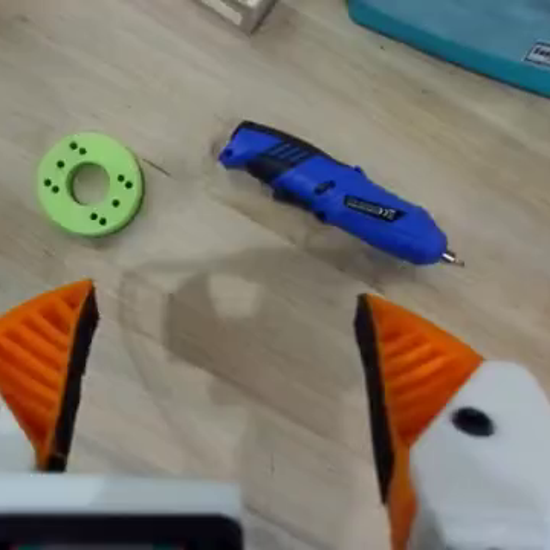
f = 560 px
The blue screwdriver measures 5 centimeters across.
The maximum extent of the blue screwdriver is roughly 20 centimeters.
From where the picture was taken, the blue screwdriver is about 46 centimeters away.
